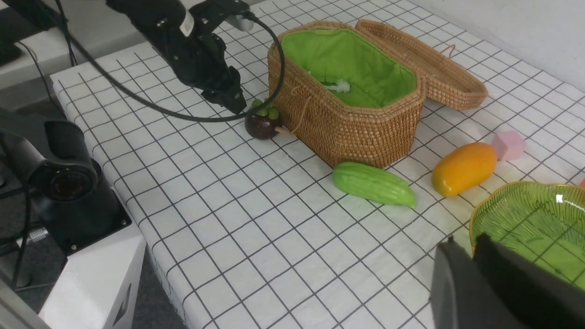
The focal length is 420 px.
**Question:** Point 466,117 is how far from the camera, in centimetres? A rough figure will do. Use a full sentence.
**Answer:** The distance from the camera to point 466,117 is 77 centimetres.

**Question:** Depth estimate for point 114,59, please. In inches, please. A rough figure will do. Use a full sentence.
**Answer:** Looking through the camera, point 114,59 is about 36 inches away.

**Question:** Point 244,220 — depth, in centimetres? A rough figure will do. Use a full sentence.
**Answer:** Point 244,220 lies at roughly 62 centimetres from the camera.

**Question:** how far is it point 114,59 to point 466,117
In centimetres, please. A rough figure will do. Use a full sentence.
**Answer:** A string stretched from point 114,59 to point 466,117 would measure 72 centimetres.

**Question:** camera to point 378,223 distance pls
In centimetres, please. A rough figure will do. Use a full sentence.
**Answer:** In this image, the depth of point 378,223 is roughly 61 centimetres.

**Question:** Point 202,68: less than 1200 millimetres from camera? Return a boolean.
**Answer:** True

